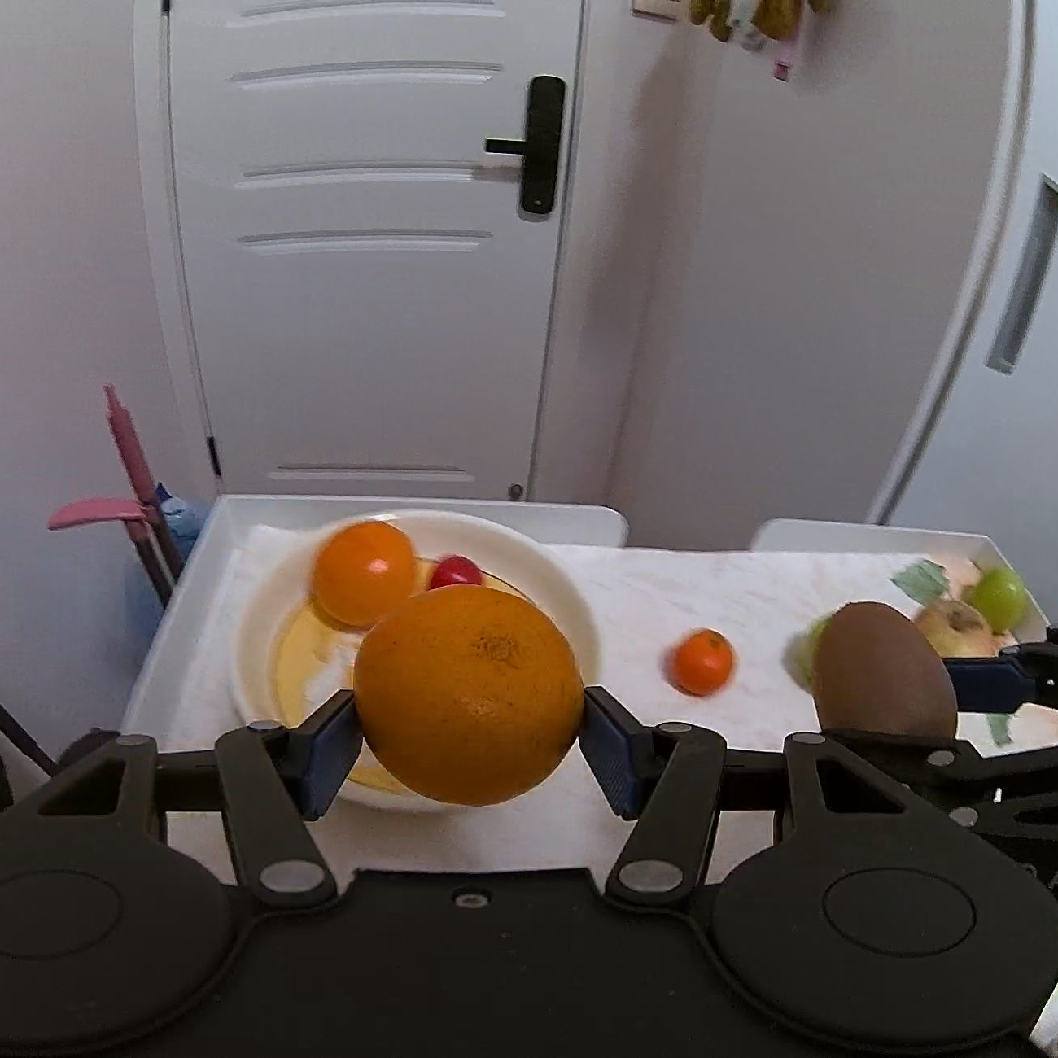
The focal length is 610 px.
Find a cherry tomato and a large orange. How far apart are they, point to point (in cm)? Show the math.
Cherry tomato: pixel (704, 662), depth ≈ 31.9 cm
Large orange: pixel (469, 692), depth ≈ 12.5 cm
Offset across the image ≈ 13.3 cm
Depth offset = 31.9 - 12.5 = 19.4 cm
Total distance = √(offset across the image² + depth offset²) = √(13.3² + 19.4²) = 23.5 cm
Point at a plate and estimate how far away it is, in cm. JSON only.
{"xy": [509, 556], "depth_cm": 37.5}
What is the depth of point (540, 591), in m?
0.364
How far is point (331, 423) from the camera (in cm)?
132.0
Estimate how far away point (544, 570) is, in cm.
36.3
